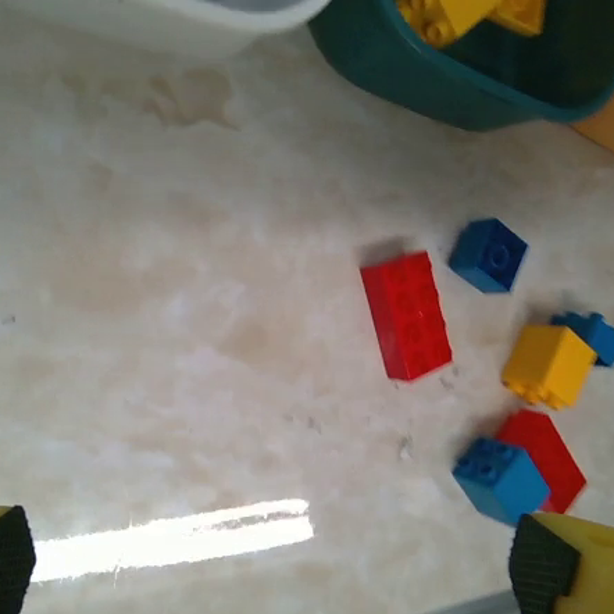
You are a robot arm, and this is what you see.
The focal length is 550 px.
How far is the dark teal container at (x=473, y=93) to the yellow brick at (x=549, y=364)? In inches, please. 6in.
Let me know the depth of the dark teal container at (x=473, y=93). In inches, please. 10in.
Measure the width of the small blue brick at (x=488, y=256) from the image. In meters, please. 0.04m.
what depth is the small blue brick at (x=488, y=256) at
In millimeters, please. 302mm.
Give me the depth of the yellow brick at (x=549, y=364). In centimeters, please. 32cm.
